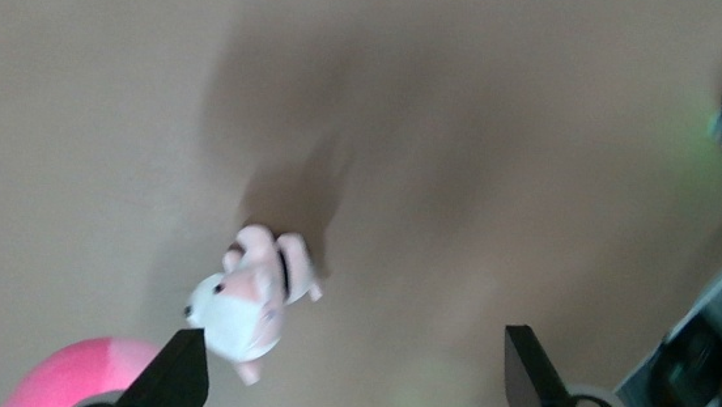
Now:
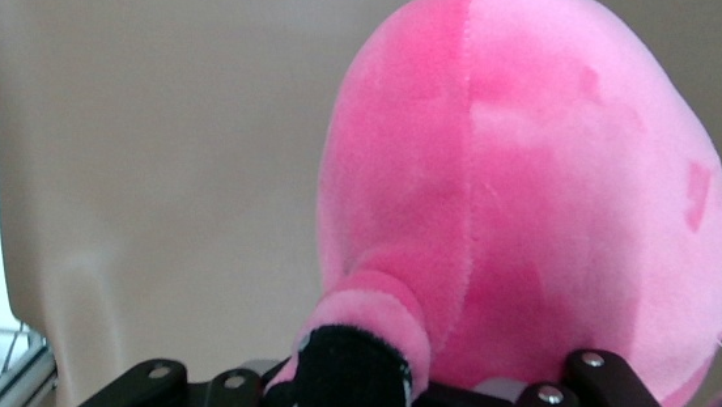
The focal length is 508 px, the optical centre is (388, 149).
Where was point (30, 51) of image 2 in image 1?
out of view
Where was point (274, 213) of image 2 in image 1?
[154, 64]
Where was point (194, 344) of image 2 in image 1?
[42, 167]
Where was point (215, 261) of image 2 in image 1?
[81, 92]
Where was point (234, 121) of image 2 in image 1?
out of view
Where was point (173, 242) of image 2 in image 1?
[39, 61]
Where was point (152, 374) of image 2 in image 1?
on the gripper
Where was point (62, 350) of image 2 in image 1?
out of view
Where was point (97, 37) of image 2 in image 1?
out of view
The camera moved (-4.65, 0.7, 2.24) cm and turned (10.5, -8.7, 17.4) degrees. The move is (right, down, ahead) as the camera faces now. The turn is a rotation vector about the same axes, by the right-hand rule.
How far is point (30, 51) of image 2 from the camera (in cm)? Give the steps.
Same point in image 1: out of view, so can't triangulate
Estimated depth ≈ 53.5 cm
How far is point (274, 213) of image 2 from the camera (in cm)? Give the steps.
Same point in image 1: (154, 64)
Lens distortion: small
Without the rotation = (154, 64) rotated by (-10.5, 8.7, -17.4) degrees = (241, 217)
Shift in x = 241 - 274 = -33 px
Pixels from centre = 241 - 388 = -147 px
Depth = (focal length · move right - pixels from centre · move ahead) / shift = (508 · (-4.65) - (-147) · 2.24) / (-33) = (-2362.2 - (-329.28)) / (-33) = -2032.92 / (-33) = 61.6 cm
